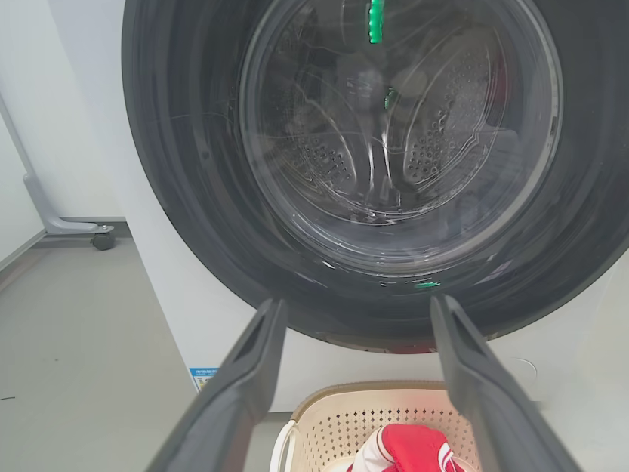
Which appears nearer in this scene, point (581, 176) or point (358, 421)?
point (581, 176)

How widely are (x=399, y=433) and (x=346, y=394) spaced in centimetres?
7.7

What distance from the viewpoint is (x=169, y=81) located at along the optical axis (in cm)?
30.3

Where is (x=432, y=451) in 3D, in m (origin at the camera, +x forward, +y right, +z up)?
(0.398, 0.134, -0.246)

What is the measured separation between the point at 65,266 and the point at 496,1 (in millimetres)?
1096

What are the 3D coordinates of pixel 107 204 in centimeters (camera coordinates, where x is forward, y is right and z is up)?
(105.2, -55.6, 8.4)

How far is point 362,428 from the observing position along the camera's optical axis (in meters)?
0.468

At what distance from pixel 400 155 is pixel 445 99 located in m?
0.070

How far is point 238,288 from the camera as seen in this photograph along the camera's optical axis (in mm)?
389

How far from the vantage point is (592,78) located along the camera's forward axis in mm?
257

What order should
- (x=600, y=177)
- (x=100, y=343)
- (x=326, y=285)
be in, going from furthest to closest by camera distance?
(x=100, y=343) → (x=326, y=285) → (x=600, y=177)

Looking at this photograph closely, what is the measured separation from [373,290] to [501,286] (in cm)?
12.8

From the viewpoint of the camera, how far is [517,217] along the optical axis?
34.2 centimetres

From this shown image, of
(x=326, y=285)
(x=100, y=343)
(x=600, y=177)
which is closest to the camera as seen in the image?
(x=600, y=177)

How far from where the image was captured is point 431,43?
31.8 centimetres

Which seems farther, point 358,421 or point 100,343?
point 100,343

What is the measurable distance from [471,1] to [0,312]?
1047 millimetres

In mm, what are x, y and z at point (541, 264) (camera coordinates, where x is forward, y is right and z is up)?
(328, 216, -28)

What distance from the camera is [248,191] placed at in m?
0.367

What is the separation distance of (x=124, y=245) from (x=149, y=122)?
865 mm

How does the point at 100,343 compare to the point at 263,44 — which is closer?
the point at 263,44

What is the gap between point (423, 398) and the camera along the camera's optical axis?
439mm

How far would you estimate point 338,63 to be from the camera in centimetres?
33.9
